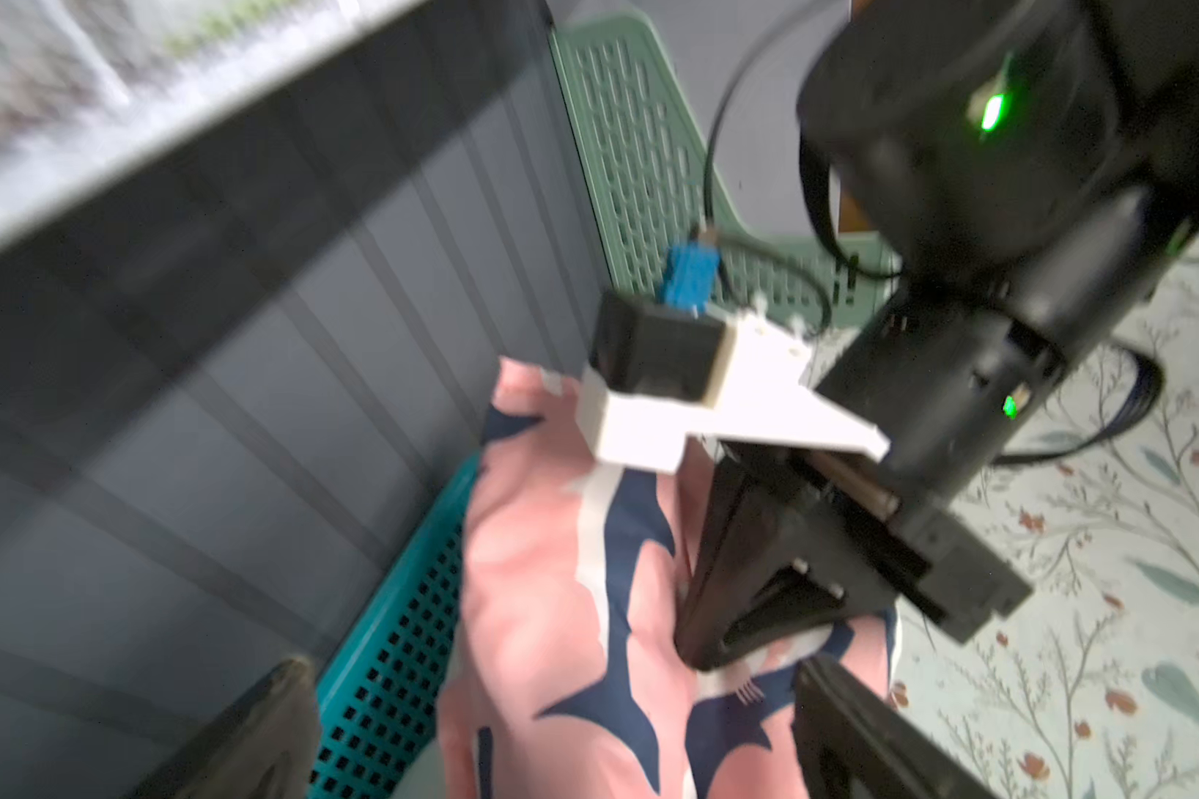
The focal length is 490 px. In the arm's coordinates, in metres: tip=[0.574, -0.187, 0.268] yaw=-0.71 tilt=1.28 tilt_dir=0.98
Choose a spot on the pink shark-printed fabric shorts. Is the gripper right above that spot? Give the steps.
Pink shark-printed fabric shorts: pixel (596, 743)
Where the gripper would land: (677, 792)
Error right in the image ≈ -0.018 m
Error up in the image ≈ 0.009 m
Image right, in the arm's axes = (cos(yaw), sin(yaw)) = (cos(-0.71), sin(-0.71)) = (0.758, -0.652)
Image up, in the arm's axes = (-sin(yaw), cos(yaw)) = (0.652, 0.758)
Move = error right × image right + error up × image up = -0.018 × (0.758, -0.652) + 0.009 × (0.652, 0.758) = (-0.008, 0.019) m
Target = tip + move = (0.574, -0.187) + (-0.008, 0.019) = (0.566, -0.168) m
Distance to move = √((-0.008)² + 0.019²) = 0.021 m
Lined up (within 0.02 m)? 0.021 ≥ 0.02, so no
